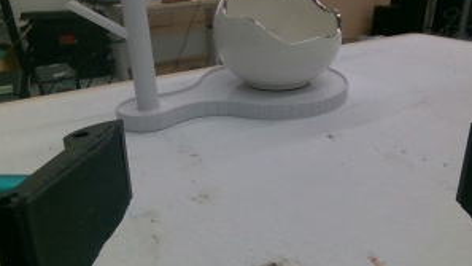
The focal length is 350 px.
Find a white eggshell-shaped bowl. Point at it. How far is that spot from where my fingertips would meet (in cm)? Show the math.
Where the fingertips would meet: at (288, 139), depth ≈ 11.4 cm
White eggshell-shaped bowl: at (297, 51), depth ≈ 32.0 cm
Ahead = object depth − fingertip depth = 32.0 − 11.4 = 20.6 cm
Right of the fingertips ≈ 2.6 cm
Down from the fingertips ≈ -6.7 cm
Distance = √(ahead² + right² + down²) = √(20.6² + 2.6² + (-6.7)²) = 21.8 cm
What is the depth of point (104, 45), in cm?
216.9
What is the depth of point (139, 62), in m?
0.303
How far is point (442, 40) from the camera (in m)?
0.657
